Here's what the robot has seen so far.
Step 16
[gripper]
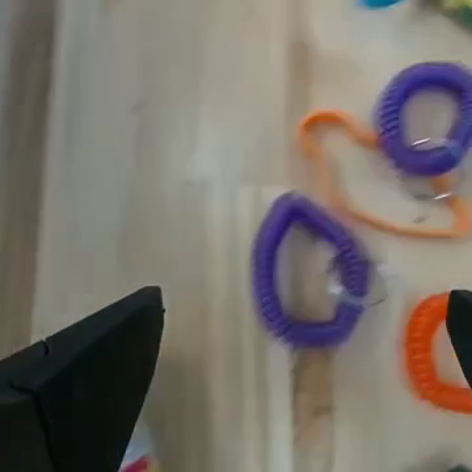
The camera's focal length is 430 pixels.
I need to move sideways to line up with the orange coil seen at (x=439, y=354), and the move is 57 millimeters right.
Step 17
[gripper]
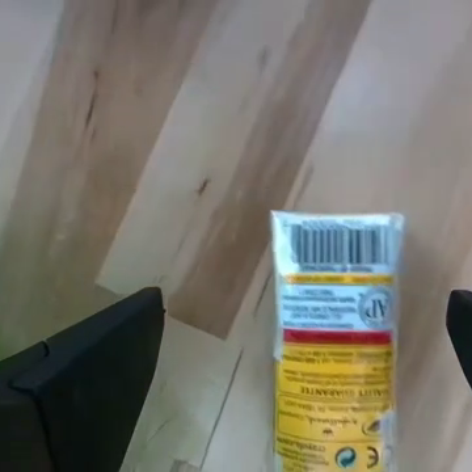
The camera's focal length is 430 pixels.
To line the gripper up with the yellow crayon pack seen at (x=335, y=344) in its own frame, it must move 9 millimeters down.
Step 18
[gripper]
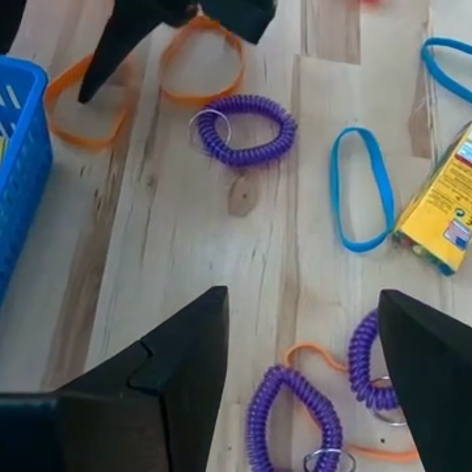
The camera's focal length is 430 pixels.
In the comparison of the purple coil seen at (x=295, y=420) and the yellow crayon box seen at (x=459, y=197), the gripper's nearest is the purple coil.
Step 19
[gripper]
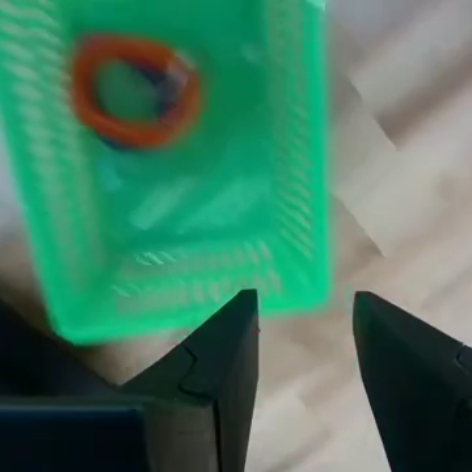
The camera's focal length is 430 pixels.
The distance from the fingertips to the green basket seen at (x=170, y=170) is 125 millimeters.
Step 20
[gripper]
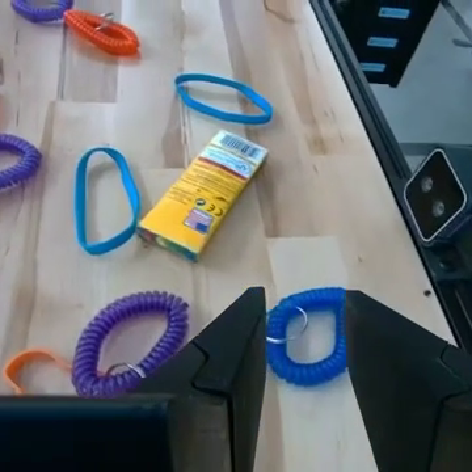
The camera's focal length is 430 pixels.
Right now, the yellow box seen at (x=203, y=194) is 149 millimeters from the gripper tips.
